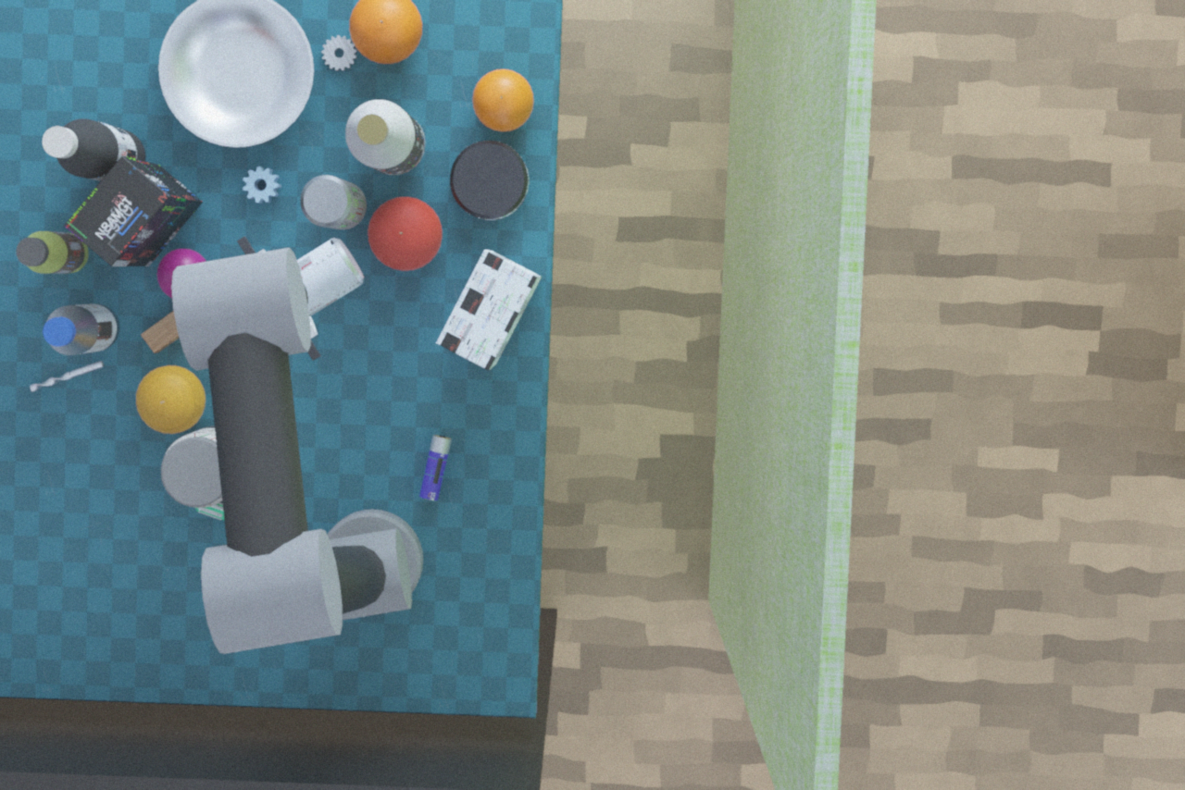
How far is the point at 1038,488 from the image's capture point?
2908mm

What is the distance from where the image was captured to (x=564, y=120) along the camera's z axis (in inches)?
112.96

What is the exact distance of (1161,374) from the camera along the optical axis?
2.896 meters

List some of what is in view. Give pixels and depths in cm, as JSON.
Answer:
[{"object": "box", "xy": [489, 309], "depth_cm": 188.8}]

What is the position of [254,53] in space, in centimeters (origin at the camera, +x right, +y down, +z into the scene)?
(-37.0, -37.4, 201.9)

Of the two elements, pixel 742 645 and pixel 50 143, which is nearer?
pixel 50 143

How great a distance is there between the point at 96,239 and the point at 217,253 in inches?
7.29

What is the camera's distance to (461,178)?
6.553 ft

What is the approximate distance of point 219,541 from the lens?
2059mm

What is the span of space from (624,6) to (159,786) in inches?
58.12

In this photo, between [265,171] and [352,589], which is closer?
[352,589]

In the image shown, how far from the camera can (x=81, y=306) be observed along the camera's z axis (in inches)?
76.83

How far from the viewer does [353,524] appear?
2023 millimetres

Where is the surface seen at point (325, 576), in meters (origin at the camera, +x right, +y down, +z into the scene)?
(-0.211, 0.144, 1.459)

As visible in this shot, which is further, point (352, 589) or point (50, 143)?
point (50, 143)

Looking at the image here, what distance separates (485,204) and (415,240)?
0.090 m

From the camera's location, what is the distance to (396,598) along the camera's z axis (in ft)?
6.278

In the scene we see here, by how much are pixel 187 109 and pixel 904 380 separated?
4.327ft
